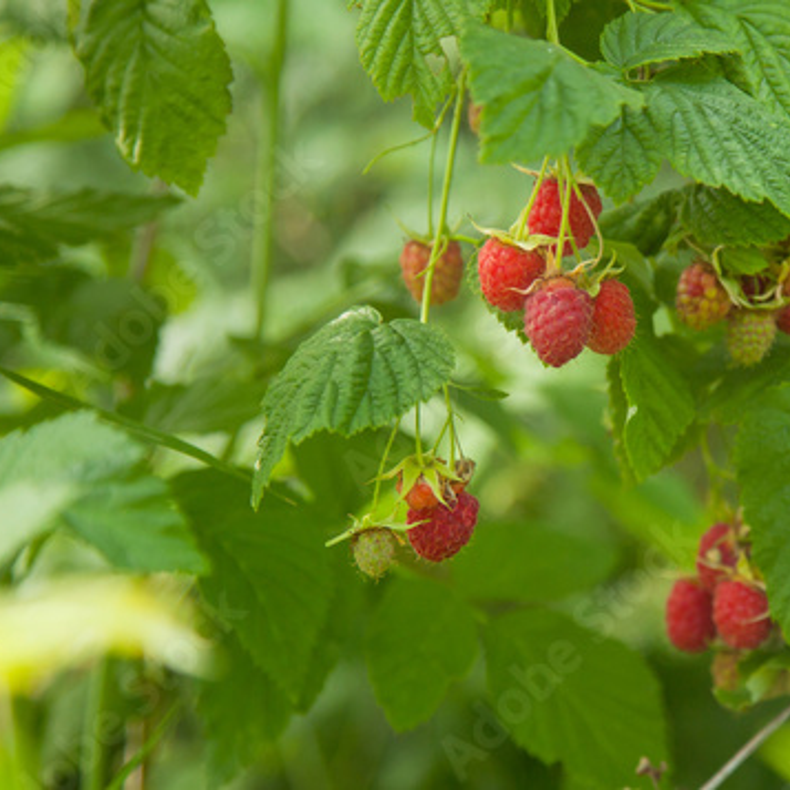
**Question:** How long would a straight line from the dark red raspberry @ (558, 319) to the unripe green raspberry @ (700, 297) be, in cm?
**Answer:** about 5.6 centimeters

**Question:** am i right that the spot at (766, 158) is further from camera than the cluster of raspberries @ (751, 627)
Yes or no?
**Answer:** no

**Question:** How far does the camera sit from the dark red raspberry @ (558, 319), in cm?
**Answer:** about 34.1 centimeters

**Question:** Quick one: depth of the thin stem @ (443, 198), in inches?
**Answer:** about 14.3 inches

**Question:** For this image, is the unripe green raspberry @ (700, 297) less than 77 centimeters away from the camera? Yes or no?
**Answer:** yes

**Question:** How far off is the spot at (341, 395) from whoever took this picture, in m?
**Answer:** about 0.344 meters

